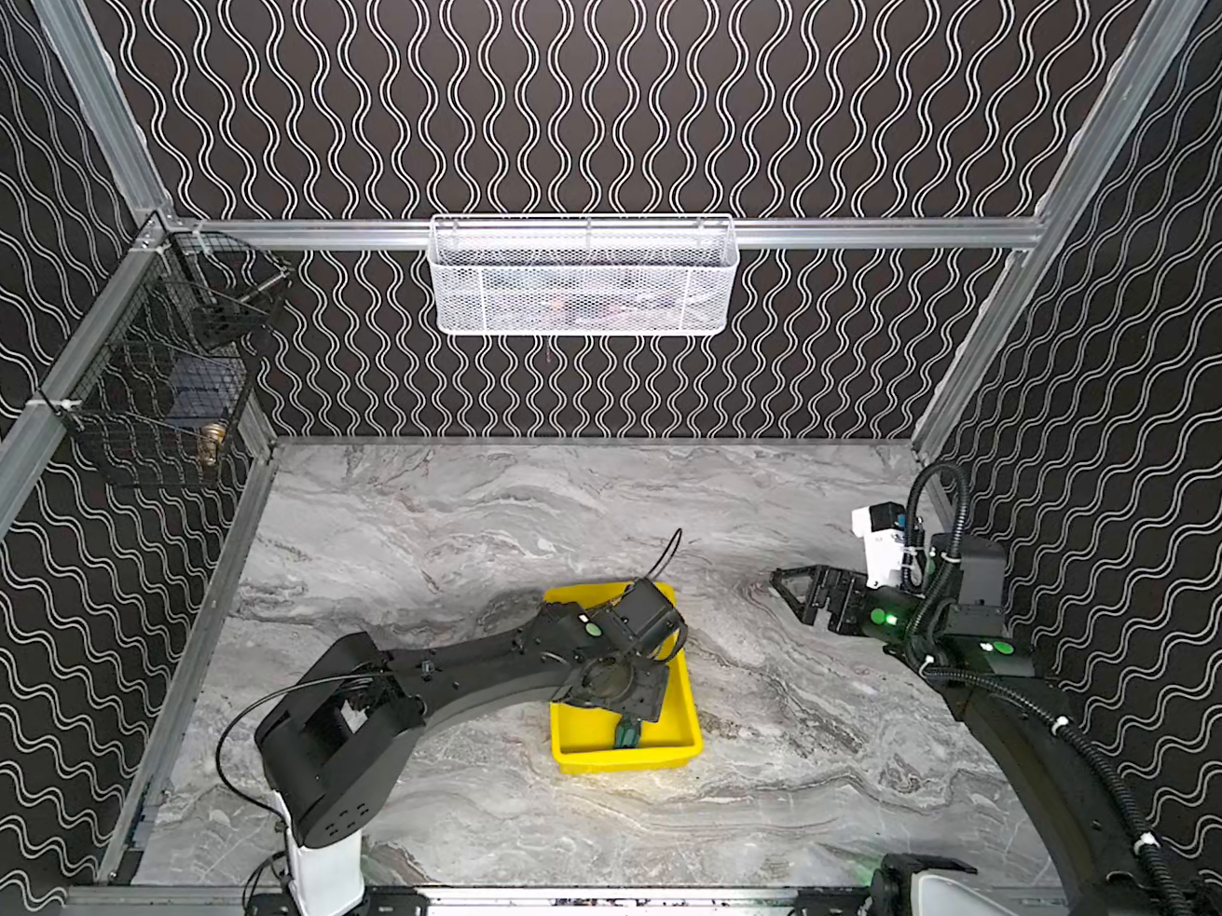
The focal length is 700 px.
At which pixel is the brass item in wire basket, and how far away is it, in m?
(208, 442), 0.836 m
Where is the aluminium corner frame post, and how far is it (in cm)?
(1023, 272), 97.6 cm
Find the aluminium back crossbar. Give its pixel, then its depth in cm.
(180, 231), 92.9 cm
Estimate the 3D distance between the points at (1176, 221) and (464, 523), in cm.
96.1
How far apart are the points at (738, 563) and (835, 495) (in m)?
0.236
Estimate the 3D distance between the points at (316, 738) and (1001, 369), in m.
1.093
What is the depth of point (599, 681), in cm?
64.4
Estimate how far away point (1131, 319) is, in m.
0.815
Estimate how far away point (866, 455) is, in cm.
122.3
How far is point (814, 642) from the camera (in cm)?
98.5
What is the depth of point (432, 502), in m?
1.149
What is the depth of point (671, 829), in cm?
83.4
